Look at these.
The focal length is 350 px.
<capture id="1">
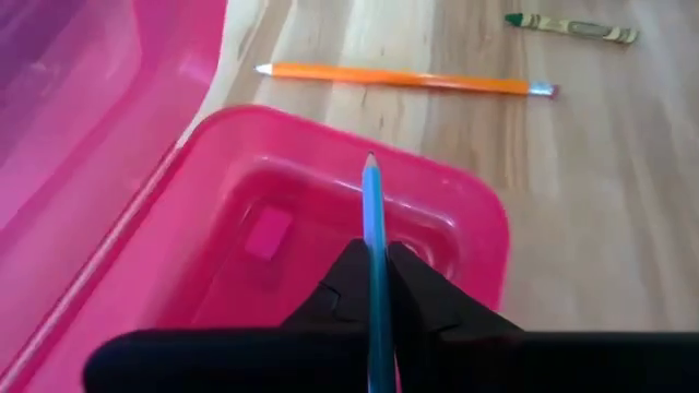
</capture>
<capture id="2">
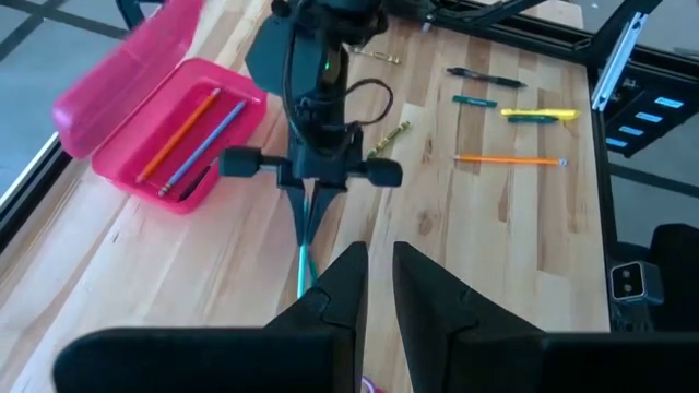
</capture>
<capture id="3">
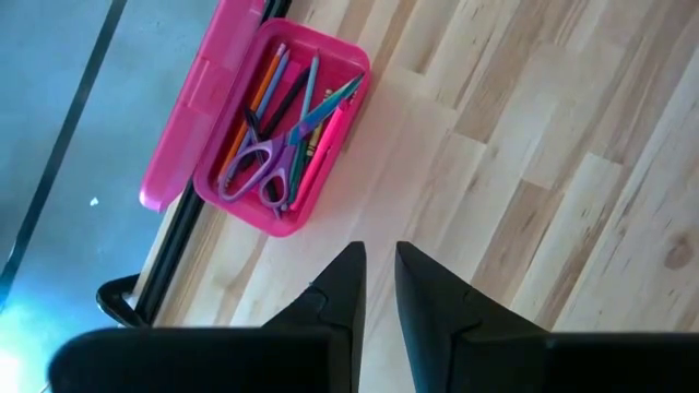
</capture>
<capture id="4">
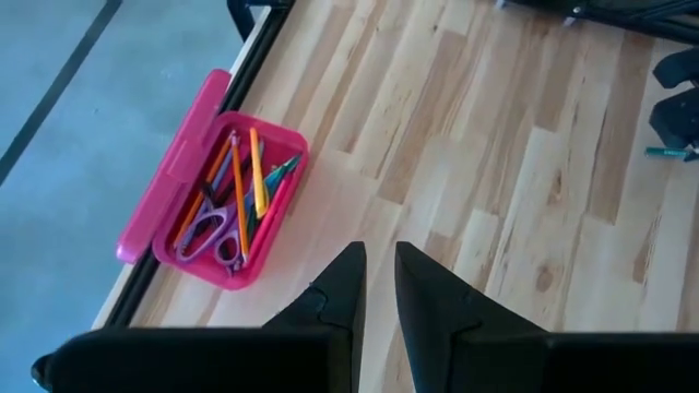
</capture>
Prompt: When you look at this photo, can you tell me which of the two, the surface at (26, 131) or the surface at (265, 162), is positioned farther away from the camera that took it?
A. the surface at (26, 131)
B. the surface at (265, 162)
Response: A.

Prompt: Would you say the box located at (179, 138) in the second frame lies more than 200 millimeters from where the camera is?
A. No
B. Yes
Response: B.

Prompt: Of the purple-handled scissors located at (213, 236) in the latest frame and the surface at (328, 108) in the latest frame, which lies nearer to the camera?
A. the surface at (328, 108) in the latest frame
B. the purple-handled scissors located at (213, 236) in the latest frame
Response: B.

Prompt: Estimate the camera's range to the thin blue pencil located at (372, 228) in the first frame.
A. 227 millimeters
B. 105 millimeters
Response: B.

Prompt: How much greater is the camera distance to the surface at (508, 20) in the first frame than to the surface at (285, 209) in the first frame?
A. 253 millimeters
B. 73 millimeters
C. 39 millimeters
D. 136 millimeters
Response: B.

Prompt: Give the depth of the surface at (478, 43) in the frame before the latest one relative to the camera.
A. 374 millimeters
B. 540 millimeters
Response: A.

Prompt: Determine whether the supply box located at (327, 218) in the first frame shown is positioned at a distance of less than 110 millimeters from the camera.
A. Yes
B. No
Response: B.

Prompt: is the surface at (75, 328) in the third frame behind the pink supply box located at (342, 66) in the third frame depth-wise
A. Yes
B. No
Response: A.

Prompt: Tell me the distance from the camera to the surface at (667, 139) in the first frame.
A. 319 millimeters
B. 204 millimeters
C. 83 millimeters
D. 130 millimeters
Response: B.

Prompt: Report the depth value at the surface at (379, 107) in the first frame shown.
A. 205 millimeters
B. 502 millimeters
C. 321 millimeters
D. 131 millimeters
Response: A.

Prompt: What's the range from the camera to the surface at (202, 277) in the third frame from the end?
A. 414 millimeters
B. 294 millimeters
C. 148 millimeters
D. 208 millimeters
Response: A.

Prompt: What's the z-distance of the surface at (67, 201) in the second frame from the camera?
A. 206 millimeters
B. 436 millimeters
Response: B.

